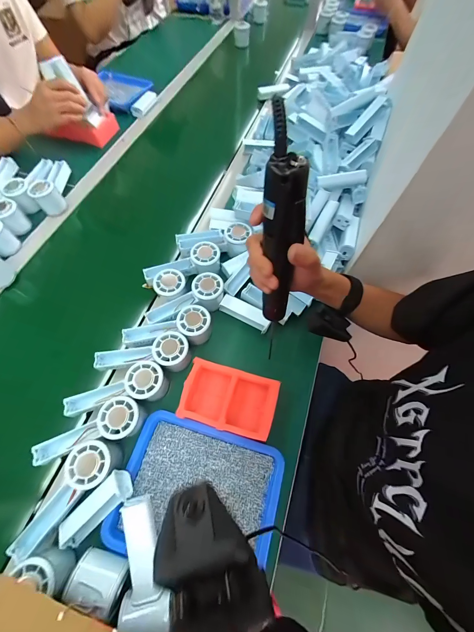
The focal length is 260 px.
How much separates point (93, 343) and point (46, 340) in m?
0.124

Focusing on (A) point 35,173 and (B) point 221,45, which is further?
(B) point 221,45

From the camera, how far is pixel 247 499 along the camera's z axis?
36.5cm

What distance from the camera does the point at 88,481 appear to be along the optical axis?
0.335 metres

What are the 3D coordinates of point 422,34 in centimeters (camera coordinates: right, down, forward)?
(46.3, -70.3, 63.9)

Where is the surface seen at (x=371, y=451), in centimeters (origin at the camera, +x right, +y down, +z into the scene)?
(22.2, 22.4, 42.2)

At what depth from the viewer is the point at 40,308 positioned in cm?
73.2

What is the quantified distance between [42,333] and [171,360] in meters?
0.566

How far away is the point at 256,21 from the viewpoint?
4.547ft

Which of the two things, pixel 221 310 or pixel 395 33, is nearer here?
pixel 221 310

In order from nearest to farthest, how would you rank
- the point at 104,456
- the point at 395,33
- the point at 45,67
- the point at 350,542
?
the point at 104,456
the point at 350,542
the point at 45,67
the point at 395,33

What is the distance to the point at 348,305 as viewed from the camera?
36.9cm

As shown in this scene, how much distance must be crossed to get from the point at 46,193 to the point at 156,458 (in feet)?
2.037

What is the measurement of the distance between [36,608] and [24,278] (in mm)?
589

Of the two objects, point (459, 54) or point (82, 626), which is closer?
point (82, 626)

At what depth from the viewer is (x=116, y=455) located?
385 mm

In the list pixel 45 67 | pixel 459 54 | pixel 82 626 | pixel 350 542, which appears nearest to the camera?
pixel 82 626

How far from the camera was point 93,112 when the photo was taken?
720 mm

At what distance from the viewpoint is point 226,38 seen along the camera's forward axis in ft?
3.905

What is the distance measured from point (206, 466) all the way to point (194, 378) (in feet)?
0.430

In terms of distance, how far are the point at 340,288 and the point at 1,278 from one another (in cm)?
65.1

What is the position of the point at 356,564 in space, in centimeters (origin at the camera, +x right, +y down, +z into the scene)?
(17.9, 37.4, 38.5)

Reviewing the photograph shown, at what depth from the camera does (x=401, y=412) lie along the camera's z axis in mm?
335
